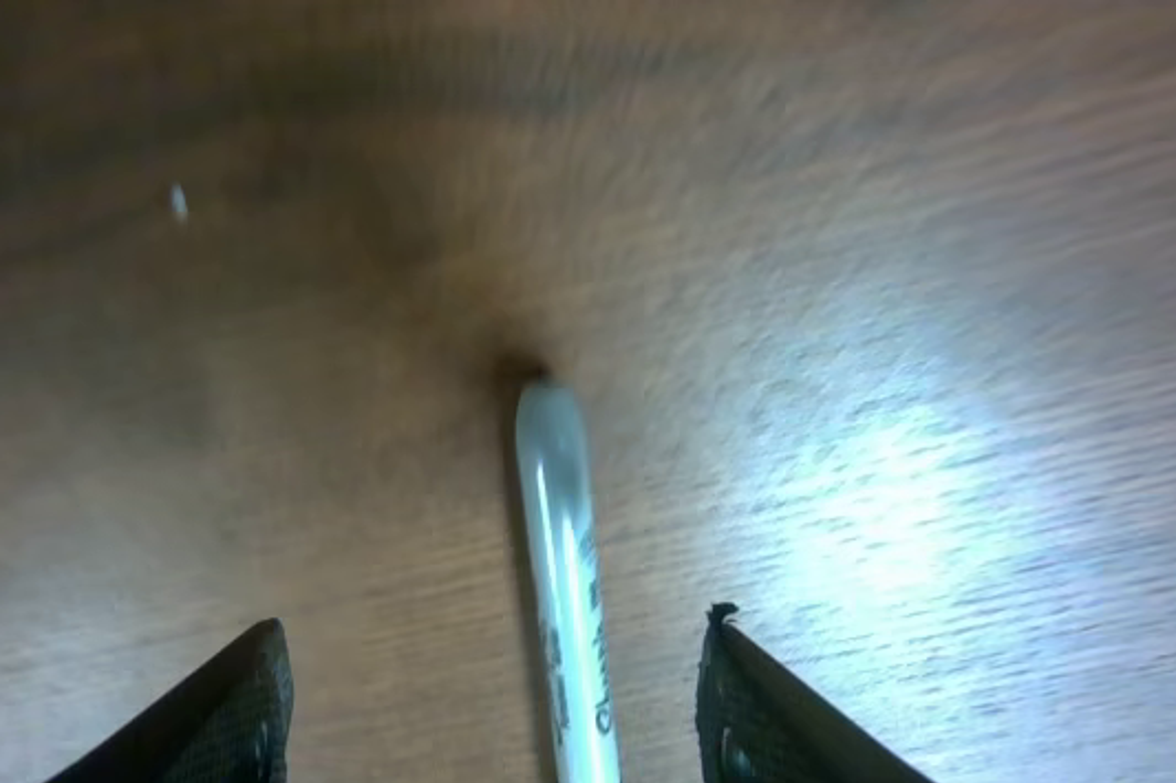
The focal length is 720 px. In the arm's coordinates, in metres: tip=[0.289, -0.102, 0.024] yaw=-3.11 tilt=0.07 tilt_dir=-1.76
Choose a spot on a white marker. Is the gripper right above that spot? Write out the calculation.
White marker: at (554, 475)
Spot straight below the gripper: (494, 518)
Error right in the image ≈ 0.010 m
Error up in the image ≈ 0.013 m
Image right, in the arm's axes = (cos(yaw), sin(yaw)) = (cos(-3.11), sin(-3.11)) = (-1.000, -0.032)
Image up, in the arm's axes = (-sin(yaw), cos(yaw)) = (0.032, -1.000)
Move = error right * image right + error up * image up = 0.010 * (-1.000, -0.032) + 0.013 * (0.032, -1.000) = (-0.010, -0.013) m
Goal = tip + move = (0.289, -0.102) + (-0.010, -0.013) = (0.279, -0.115) m
Length of the move = sqrt((-0.010)^2 + (-0.013)^2) = 0.016 m
Lined up (within 0.02 m)? 0.016 < 0.02, so yes
